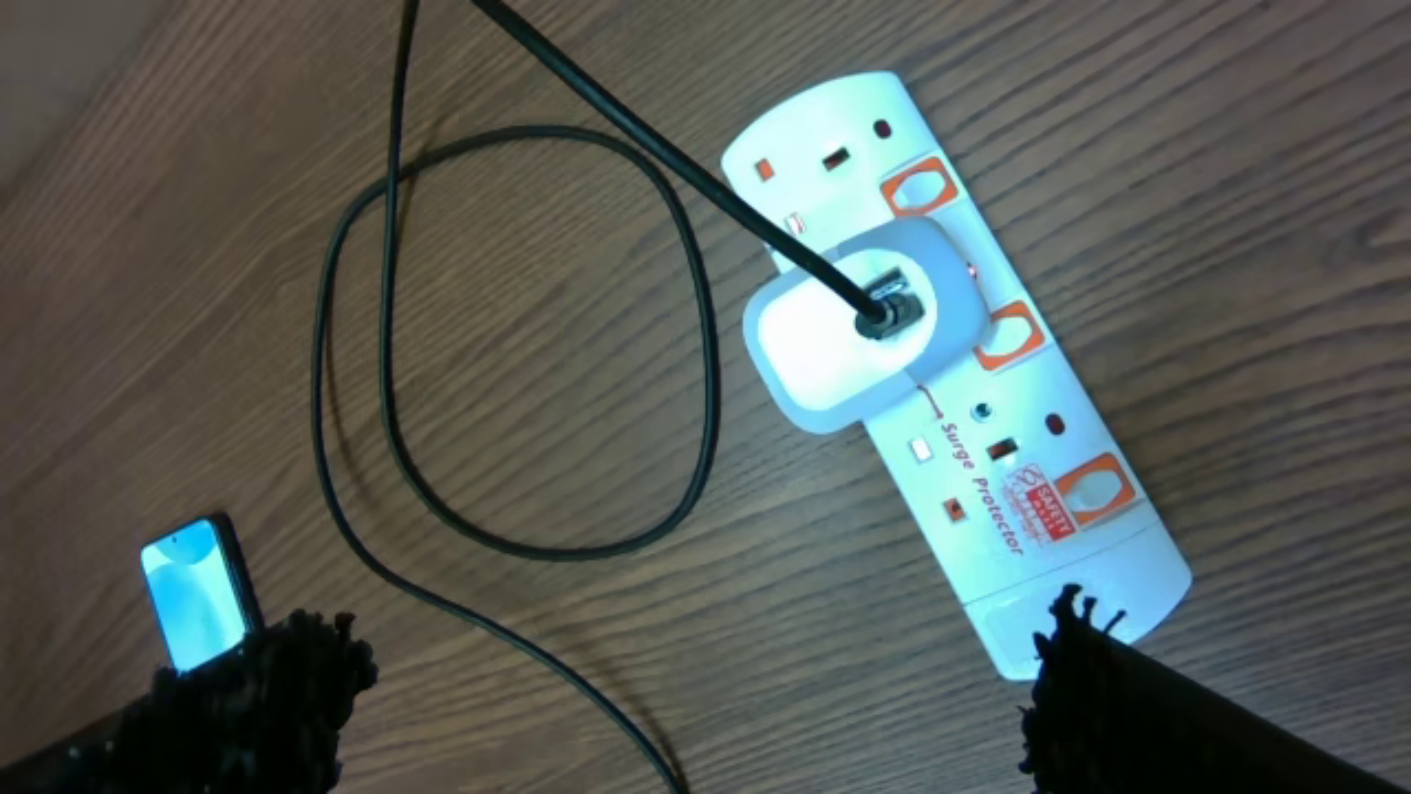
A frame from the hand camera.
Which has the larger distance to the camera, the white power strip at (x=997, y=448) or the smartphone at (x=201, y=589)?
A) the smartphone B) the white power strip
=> A
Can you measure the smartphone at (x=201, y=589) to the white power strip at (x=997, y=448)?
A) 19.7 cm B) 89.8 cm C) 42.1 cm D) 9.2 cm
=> C
